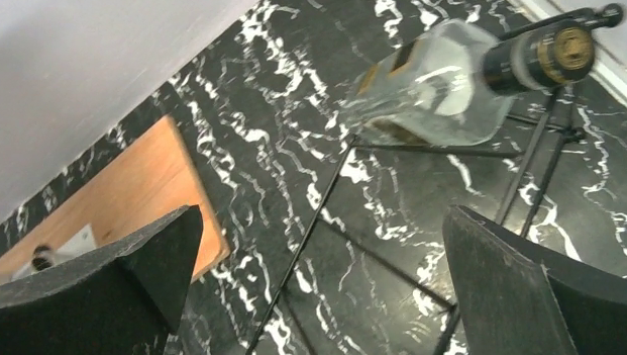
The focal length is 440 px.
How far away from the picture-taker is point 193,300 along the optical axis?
0.518m

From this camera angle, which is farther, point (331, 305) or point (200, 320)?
point (200, 320)

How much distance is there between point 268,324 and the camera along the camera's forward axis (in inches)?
18.53

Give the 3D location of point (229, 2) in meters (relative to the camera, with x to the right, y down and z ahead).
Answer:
(-0.115, -0.239, 0.592)

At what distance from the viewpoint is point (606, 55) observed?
400 mm

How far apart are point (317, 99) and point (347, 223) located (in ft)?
0.501

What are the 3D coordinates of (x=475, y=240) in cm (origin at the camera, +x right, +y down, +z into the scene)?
(4.3, 1.7, 11.7)

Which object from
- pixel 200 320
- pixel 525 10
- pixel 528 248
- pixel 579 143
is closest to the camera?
pixel 528 248

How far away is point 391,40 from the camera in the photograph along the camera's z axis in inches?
19.29

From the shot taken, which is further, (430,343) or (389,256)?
(389,256)

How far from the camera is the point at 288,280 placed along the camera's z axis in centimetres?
47.2

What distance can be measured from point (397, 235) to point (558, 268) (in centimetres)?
35.0

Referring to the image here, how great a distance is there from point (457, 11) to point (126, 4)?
393 millimetres

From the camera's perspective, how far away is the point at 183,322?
0.518m

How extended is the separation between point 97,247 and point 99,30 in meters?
0.278

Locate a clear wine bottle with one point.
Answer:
[433,92]

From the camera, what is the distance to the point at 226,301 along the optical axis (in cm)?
49.9

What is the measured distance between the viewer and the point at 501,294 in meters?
0.100
